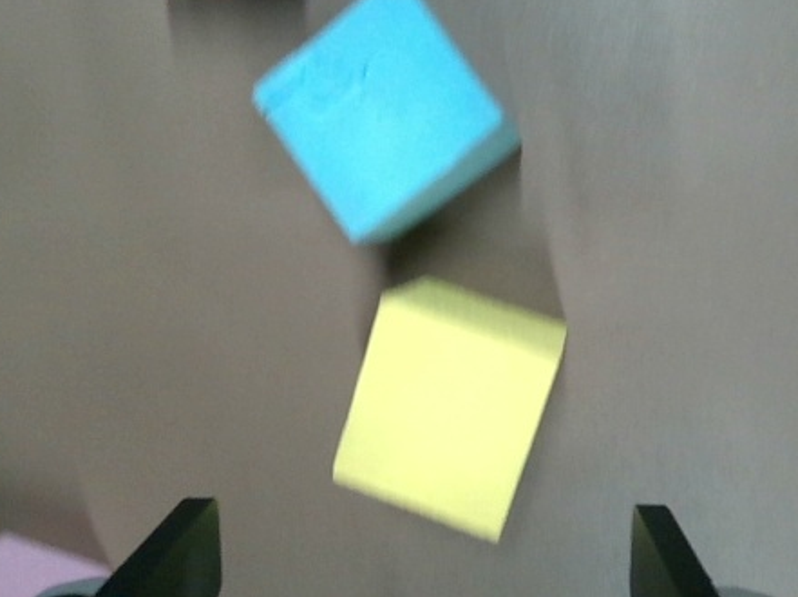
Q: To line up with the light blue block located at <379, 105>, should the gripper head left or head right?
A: left
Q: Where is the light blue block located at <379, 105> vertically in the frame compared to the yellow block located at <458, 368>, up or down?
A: up
